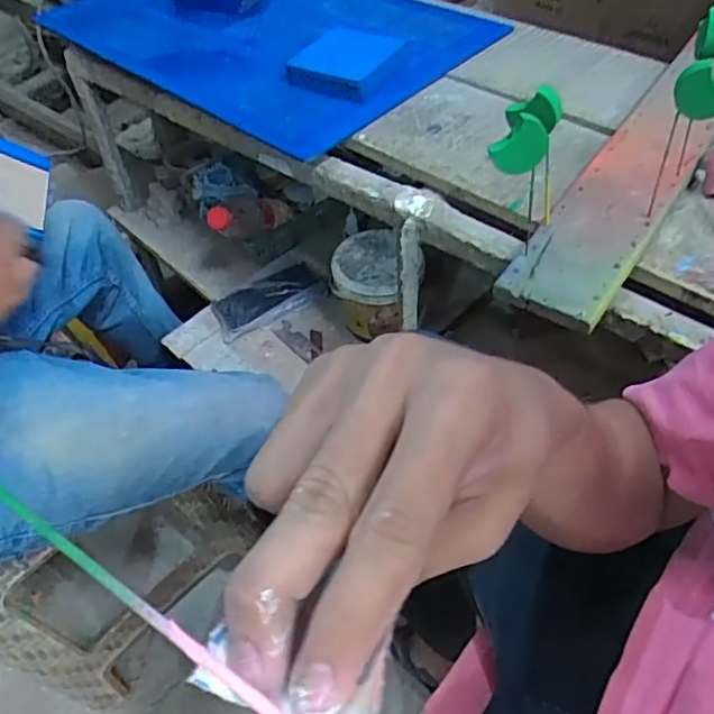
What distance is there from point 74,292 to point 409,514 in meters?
0.79

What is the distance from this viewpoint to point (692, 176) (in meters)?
0.64

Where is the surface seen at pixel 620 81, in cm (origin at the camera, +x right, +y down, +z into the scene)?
(32.2, -33.7, 79.1)

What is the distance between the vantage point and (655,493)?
37.5 centimetres

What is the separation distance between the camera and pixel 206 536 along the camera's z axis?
0.93m

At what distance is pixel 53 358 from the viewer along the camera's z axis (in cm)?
69.1

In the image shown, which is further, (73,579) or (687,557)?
(73,579)

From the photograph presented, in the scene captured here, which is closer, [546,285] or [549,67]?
[546,285]

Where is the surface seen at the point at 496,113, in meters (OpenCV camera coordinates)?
(0.167, -0.290, 0.772)

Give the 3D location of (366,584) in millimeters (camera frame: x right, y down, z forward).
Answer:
(2, 51, 146)

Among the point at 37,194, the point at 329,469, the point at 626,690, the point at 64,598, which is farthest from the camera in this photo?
the point at 64,598

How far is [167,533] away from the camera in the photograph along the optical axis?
3.641 feet

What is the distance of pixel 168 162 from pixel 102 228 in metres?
0.39

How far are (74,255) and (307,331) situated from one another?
346mm

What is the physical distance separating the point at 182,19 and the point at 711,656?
1.05 metres

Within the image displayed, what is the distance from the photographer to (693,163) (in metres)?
0.64

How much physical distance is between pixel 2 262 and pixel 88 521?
264 millimetres

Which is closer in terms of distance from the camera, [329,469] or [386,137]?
[329,469]

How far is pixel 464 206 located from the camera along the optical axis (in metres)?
0.68

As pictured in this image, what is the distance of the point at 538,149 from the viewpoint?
0.49m

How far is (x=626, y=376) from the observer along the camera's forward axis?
93.3cm

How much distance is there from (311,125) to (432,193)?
0.18 metres

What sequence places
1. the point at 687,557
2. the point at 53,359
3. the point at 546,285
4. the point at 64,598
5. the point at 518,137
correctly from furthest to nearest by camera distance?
the point at 64,598 > the point at 53,359 > the point at 546,285 > the point at 518,137 > the point at 687,557
